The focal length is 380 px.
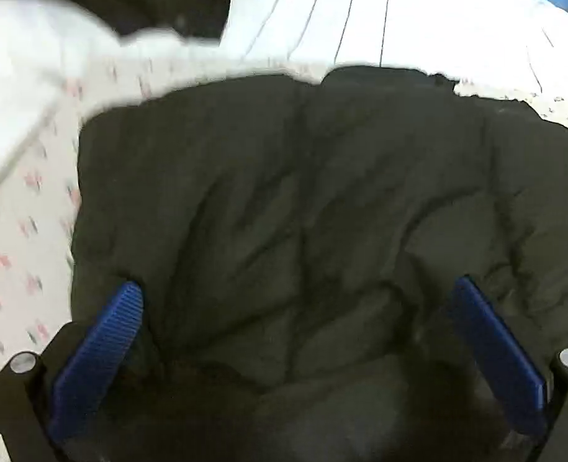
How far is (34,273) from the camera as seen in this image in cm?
19.7

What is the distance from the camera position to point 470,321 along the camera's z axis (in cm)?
9.8

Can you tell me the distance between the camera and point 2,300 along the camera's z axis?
0.18 m

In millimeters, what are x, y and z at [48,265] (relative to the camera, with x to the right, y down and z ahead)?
(-145, 26, 203)

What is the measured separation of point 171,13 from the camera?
0.39 metres

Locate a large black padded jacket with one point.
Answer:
[357,207]

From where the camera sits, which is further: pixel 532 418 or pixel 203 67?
pixel 203 67

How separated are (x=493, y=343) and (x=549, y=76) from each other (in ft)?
1.79

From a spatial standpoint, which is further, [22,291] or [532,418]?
[22,291]

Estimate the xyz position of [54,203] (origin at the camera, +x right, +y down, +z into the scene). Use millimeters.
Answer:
(-160, -14, 232)

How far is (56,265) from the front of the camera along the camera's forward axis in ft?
0.67

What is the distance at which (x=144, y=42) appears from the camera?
38.2 centimetres

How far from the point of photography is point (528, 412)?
0.06m

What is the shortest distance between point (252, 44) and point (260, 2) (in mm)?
97

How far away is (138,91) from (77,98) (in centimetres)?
6.1

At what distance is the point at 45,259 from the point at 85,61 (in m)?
0.22

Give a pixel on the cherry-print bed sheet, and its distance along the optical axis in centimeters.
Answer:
(4, 244), 20.0 centimeters

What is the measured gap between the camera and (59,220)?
8.86 inches
